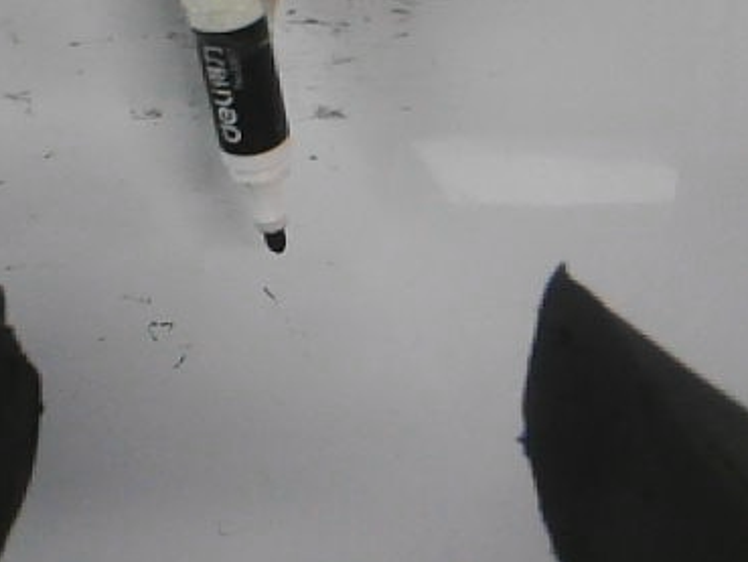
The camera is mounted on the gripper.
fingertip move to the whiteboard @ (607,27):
6.8 cm right, 2.1 cm up and 10.4 cm forward.
